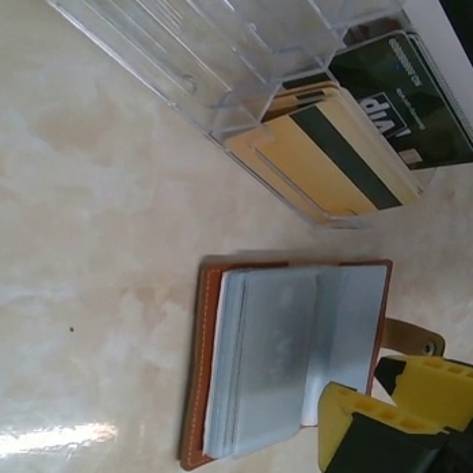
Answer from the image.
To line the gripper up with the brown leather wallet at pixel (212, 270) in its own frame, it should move 8 mm left and 45 mm down.
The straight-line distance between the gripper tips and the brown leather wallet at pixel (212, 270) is 157 mm.
